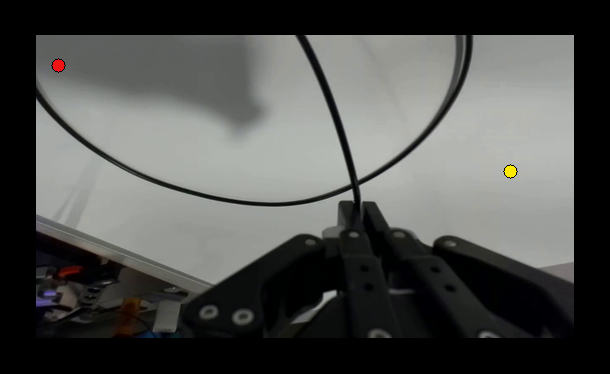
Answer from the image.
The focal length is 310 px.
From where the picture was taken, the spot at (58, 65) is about 0.18 m away.
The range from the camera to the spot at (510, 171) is 0.30 m.
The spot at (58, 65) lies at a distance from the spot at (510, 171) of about 0.37 m.
